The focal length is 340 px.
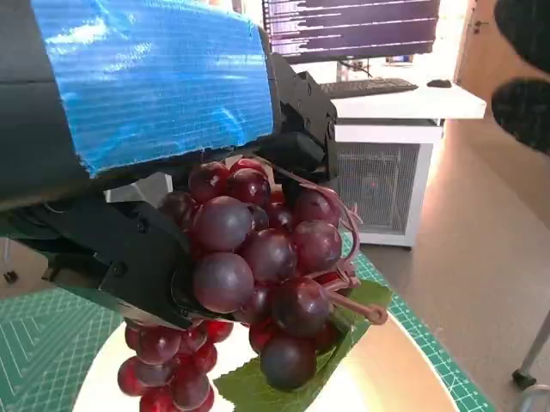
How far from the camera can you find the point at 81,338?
1.073ft

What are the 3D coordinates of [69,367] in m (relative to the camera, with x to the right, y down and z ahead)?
(-0.182, 0.143, 0.297)

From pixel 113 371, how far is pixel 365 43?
127.6cm

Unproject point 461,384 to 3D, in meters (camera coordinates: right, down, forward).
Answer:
(0.149, 0.141, 0.265)

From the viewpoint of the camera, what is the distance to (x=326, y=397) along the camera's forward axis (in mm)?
264

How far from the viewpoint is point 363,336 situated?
0.961 ft

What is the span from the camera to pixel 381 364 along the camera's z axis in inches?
10.67

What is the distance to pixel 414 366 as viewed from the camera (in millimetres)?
242

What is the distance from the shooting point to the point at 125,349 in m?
0.247

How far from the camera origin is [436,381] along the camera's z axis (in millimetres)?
222

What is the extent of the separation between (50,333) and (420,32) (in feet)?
4.451

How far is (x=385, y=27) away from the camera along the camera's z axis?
117.8 cm

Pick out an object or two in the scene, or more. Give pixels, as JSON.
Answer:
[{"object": "grapes", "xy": [258, 267]}]
